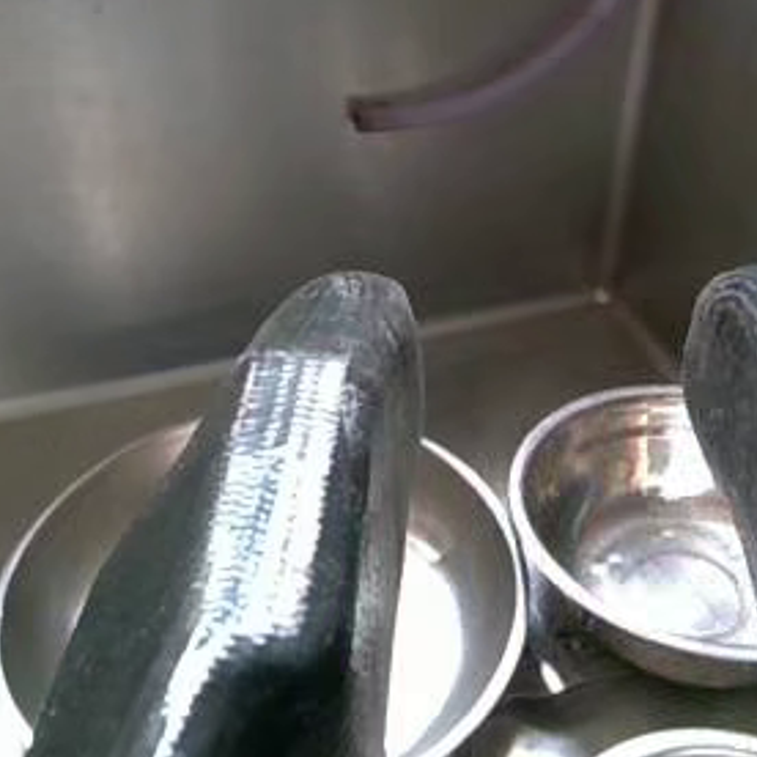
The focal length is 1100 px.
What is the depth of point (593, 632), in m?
0.395
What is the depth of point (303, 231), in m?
0.501
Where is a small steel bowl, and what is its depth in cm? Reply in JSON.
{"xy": [621, 514], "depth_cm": 46.4}
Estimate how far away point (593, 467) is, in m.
0.463
